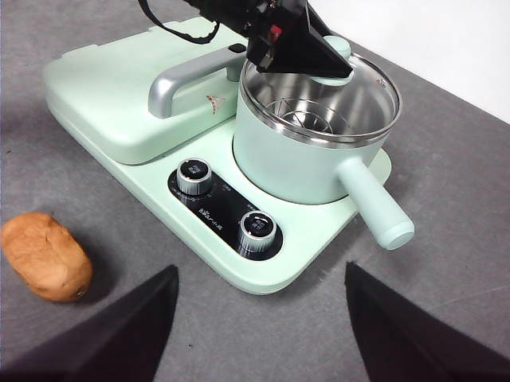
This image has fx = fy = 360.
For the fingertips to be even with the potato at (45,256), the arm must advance 16 centimetres.
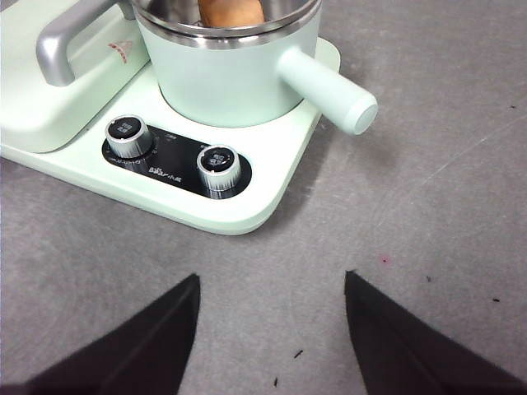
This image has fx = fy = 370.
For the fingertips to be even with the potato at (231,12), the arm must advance 23 centimetres.
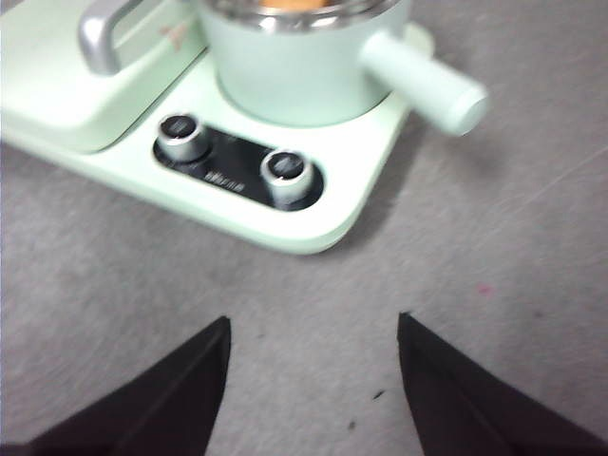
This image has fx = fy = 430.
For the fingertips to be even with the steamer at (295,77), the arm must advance 20 centimetres.
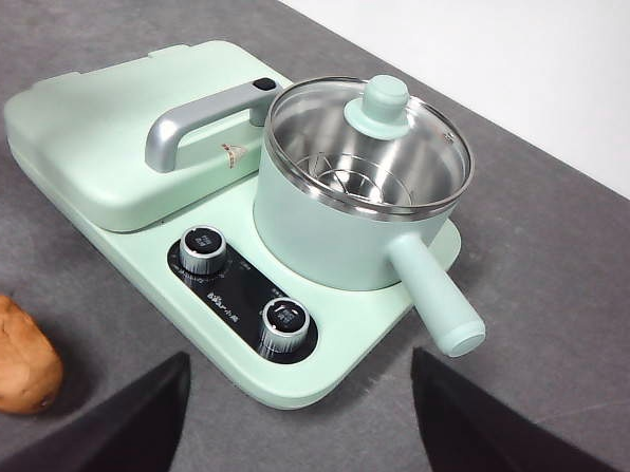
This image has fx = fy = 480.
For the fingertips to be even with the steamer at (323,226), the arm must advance 21 centimetres.
